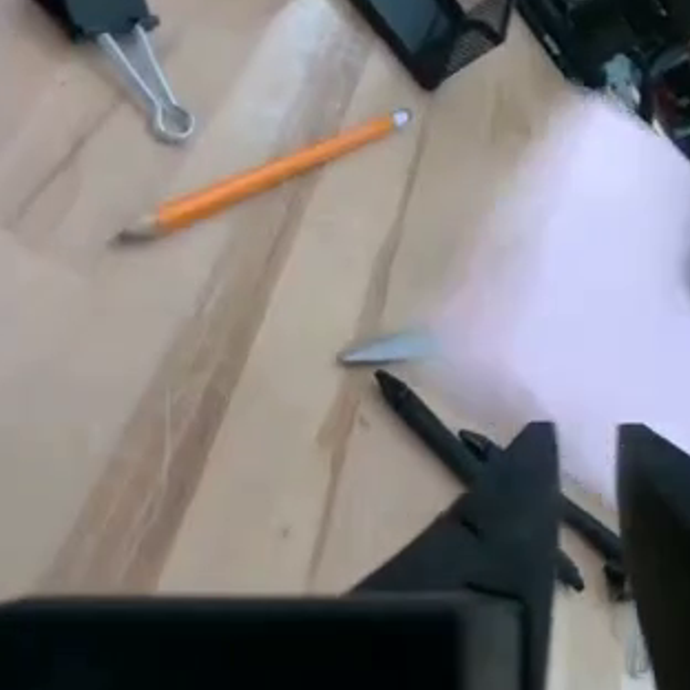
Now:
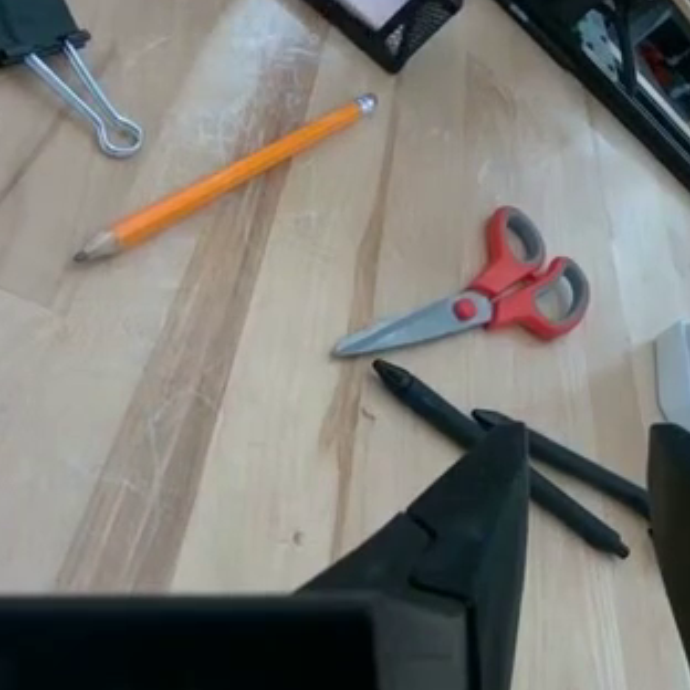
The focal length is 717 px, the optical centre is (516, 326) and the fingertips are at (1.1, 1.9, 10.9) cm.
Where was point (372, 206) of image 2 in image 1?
[393, 219]
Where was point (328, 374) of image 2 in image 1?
[332, 378]
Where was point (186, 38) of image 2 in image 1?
[245, 34]
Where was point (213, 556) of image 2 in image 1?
[210, 541]
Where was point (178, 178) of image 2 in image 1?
[220, 168]
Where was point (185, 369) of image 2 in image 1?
[204, 356]
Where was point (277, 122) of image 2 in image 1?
[317, 126]
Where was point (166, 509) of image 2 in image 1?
[171, 490]
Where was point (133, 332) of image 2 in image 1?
[163, 314]
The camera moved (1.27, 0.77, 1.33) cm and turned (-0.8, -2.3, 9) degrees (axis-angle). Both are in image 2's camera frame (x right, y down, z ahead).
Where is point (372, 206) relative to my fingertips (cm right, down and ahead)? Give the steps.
Same point in image 1: (393, 219)
Lens distortion: small
Corrected for the turn = (393, 219) rotated by (0.8, 2.3, -9) degrees = (406, 228)
Shift in x = 406 - 372 = 34 px
Pixels from centre = 406 - 516 = -110 px
Depth = (focal length × move right - pixels from centre × move ahead) / shift = (717 × 1.27 - (-110) × 1.33) / 34 = (910.59 - (-146.3)) / 34 = 1056.89 / 34 = 31.1 cm
Right of the camera = (x - centre x) × depth / focal length = (372 - 516) × 31.1 / 717 = -6.2 cm
Down from the camera = (y - centre y) × depth / focal length = (206 - 326) × 31.1 / 717 = -5.2 cm
From the fingertips = (right, down, depth) - fingertips = (-6.2, -5.2, 31.1) - (1.1, 1.9, 10.9) = (-7.3, -7.1, 20.2) cm
Between the fingers? no
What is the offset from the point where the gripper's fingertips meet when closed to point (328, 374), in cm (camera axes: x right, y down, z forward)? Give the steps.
Same point in image 1: (332, 378)
Lens distortion: small
Corrected for the turn = (332, 378) rotated by (0.8, 2.3, -9) degrees = (372, 393)
Shift in x = 372 - 328 = 44 px
Pixels from centre = 372 - 516 = -144 px
Depth = (focal length × move right - pixels from centre × move ahead) / shift = (717 × 1.27 - (-144) × 1.33) / 44 = (910.59 - (-191.52)) / 44 = 1102.11 / 44 = 25.0 cm
Right of the camera = (x - centre x) × depth / focal length = (328 - 516) × 25.0 / 717 = -6.6 cm
Down from the camera = (y - centre y) × depth / focal length = (374 - 326) × 25.0 / 717 = 1.7 cm
From the fingertips = (right, down, depth) - fingertips = (-6.6, 1.7, 25.0) - (1.1, 1.9, 10.9) = (-7.7, -0.2, 14.1) cm
Between the fingers? no
